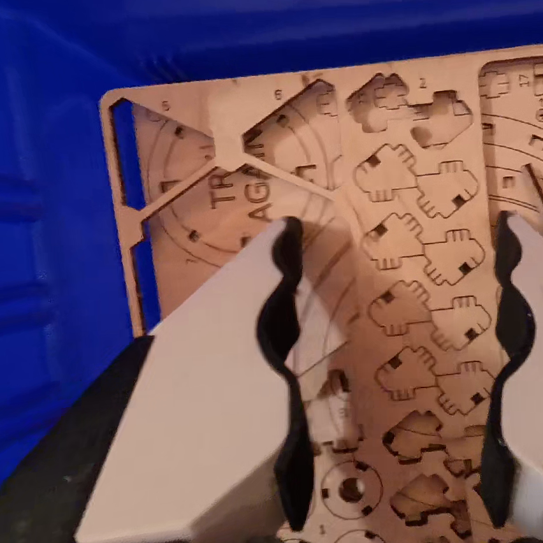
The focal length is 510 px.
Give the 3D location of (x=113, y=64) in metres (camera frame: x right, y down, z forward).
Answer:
(-0.040, -0.057, 0.159)

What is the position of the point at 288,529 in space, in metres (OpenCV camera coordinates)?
(0.007, 0.077, 0.156)

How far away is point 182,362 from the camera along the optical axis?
3.68 inches

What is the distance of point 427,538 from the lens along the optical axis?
146 millimetres

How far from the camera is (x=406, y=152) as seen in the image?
141mm

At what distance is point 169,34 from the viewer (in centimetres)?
14.2

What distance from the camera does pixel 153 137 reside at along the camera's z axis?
0.542ft

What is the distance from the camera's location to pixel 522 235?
0.112m

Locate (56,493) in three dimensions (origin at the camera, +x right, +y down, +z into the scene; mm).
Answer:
(-26, 29, 76)

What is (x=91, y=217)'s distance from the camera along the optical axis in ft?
0.491

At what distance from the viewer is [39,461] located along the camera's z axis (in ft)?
0.265

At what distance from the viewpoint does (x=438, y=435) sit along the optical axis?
0.470ft
